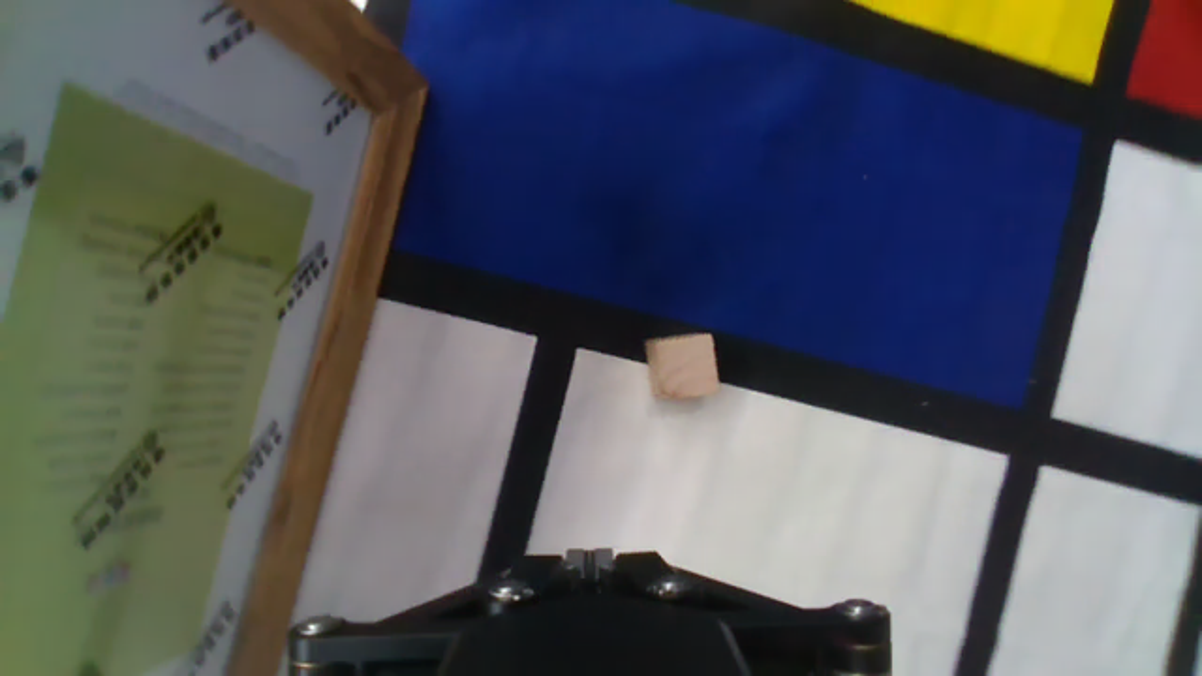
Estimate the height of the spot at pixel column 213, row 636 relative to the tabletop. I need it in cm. 4.9
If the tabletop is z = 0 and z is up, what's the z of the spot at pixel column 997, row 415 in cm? 0.0
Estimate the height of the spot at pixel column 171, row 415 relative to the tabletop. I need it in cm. 11.7
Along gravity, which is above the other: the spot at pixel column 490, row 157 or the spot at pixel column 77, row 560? spot at pixel column 77, row 560
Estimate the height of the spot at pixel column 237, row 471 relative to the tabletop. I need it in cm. 6.5
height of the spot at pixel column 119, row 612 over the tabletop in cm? 11.7
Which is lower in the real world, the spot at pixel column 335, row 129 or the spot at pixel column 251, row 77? spot at pixel column 335, row 129
